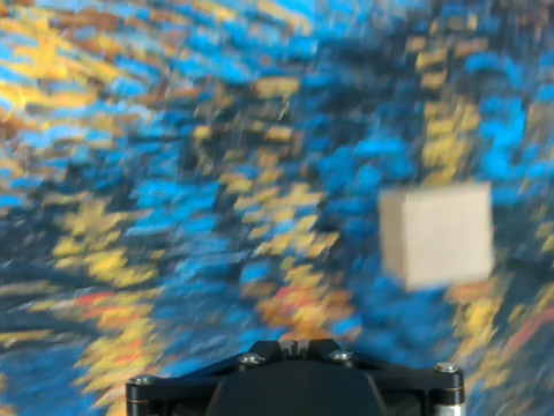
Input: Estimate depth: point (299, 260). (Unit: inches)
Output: 15.6 inches
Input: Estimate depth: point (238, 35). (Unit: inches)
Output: 14.8 inches
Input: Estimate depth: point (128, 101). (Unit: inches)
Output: 14.7 inches
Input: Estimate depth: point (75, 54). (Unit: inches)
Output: 14.5 inches
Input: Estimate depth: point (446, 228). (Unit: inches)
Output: 13.5 inches
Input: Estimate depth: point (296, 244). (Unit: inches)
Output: 15.6 inches
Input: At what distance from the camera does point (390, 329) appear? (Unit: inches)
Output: 16.1 inches
